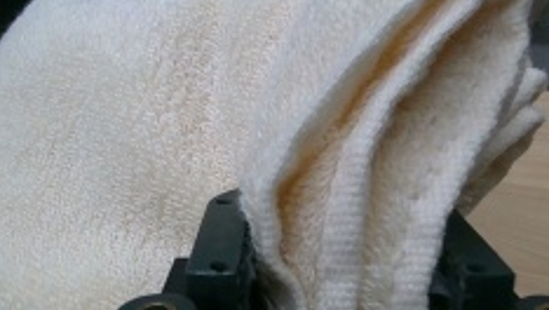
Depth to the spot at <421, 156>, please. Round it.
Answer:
about 8 centimetres
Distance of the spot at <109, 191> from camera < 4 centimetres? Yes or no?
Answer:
no
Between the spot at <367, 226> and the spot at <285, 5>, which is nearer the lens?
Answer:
the spot at <367, 226>
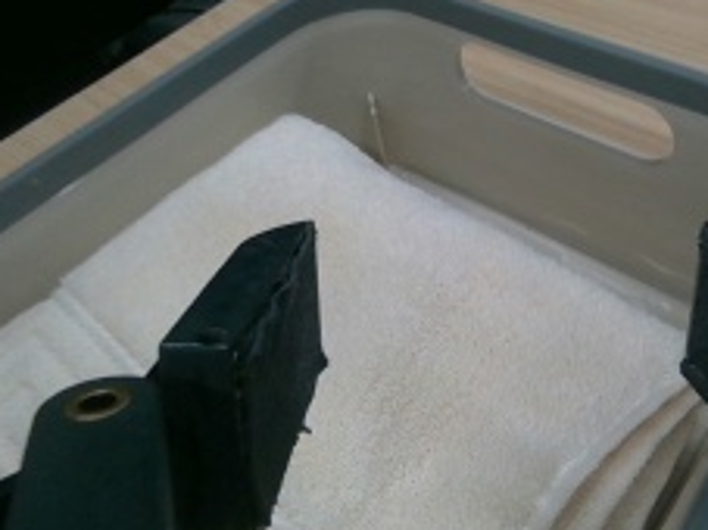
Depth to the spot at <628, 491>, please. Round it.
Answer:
about 15 centimetres
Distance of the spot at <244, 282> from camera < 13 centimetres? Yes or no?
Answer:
yes
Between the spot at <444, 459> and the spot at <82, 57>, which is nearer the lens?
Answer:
the spot at <444, 459>
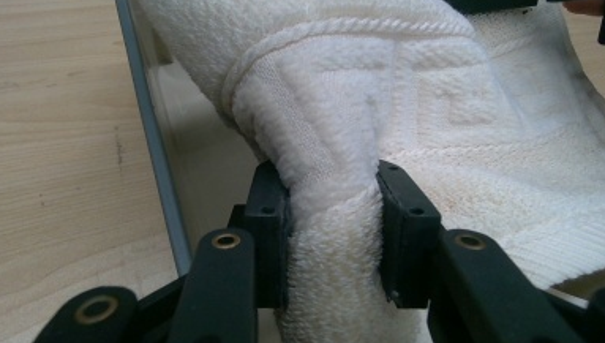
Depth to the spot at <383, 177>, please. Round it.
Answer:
about 9 centimetres
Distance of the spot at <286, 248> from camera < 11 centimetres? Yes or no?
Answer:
yes
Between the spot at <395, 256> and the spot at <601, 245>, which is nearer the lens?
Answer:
the spot at <395, 256>
